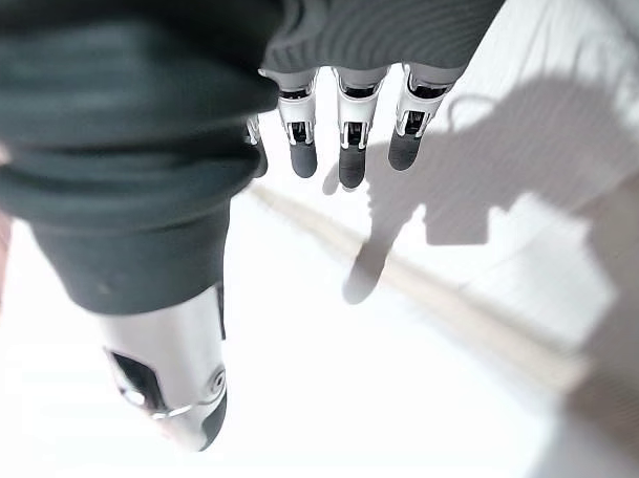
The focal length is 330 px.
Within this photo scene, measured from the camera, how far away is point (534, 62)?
0.938ft

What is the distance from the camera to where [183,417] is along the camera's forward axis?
0.256ft

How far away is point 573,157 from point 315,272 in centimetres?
25.2

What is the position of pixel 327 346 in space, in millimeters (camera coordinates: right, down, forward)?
(9, 116, 349)

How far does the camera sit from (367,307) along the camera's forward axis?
0.351 metres

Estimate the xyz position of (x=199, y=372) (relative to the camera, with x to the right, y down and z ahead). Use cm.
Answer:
(-2.8, 3.1, 7.5)

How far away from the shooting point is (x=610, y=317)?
289mm

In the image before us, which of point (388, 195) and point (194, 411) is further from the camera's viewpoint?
point (388, 195)

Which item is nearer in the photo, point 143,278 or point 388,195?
point 143,278

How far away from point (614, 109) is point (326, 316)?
30.0cm

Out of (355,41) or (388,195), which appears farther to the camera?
(388,195)

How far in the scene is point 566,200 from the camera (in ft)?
0.950

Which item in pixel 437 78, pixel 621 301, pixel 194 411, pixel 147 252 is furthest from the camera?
pixel 621 301

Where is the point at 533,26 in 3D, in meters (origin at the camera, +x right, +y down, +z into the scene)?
(0.173, -0.171, 0.284)

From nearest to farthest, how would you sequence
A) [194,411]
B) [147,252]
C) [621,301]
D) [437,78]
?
[147,252] → [194,411] → [437,78] → [621,301]

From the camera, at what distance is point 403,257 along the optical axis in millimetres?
347

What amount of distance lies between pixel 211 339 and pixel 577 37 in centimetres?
34.9

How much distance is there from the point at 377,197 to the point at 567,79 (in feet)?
0.580

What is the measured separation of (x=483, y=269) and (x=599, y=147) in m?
0.130

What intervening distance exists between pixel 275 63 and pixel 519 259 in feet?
0.986

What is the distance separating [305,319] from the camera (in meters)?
0.361

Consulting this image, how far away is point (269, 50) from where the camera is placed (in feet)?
0.258

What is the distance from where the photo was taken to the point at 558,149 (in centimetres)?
28.6
